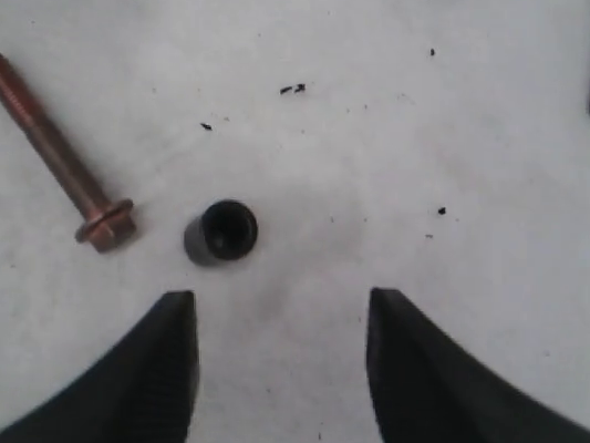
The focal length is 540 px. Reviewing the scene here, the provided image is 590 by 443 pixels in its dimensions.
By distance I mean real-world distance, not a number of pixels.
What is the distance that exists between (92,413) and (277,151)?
151 mm

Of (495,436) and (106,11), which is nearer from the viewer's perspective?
(495,436)

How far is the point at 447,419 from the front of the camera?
0.07 m

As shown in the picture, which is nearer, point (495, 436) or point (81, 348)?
point (495, 436)

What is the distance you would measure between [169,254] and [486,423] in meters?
0.14

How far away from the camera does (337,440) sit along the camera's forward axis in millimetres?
205

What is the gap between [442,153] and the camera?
0.24 meters

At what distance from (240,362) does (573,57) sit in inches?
8.50

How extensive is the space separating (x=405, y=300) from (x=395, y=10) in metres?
0.17

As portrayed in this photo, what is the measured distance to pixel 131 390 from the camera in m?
0.08

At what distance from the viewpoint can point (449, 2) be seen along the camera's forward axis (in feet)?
0.82

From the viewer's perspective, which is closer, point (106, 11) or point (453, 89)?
point (106, 11)

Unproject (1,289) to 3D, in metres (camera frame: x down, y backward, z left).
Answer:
(0.022, -0.176, 0.094)

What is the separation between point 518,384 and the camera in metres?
0.23

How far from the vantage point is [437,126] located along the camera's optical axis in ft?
0.79

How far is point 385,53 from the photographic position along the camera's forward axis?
23.6cm

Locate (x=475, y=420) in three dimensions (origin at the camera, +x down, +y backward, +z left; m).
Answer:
(0.025, -0.073, -0.023)
